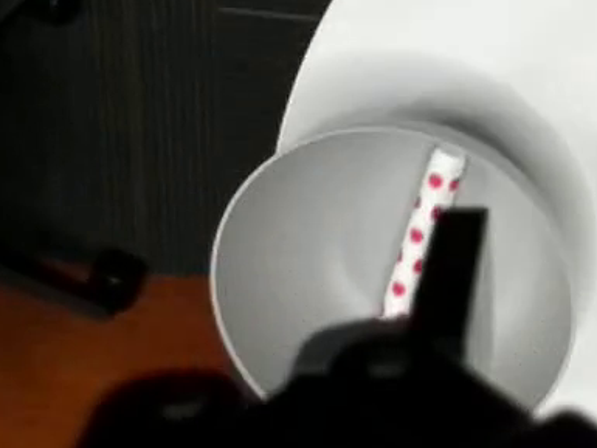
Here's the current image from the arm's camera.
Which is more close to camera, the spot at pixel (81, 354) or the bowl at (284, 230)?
bowl at (284, 230)

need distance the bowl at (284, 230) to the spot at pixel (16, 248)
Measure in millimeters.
1057

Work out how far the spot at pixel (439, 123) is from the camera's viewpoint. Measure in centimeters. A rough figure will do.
56

